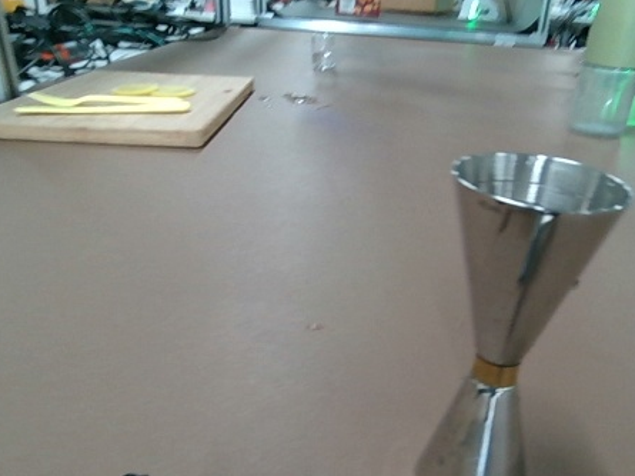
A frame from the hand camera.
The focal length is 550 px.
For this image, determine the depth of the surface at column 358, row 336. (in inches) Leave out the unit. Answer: 10.9
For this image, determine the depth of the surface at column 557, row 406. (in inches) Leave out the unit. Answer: 9.0
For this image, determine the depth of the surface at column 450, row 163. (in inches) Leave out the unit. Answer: 21.9
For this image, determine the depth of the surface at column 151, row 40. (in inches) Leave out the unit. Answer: 53.9
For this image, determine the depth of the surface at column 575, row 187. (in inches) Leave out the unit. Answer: 5.2
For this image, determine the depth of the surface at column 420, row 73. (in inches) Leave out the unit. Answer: 43.6
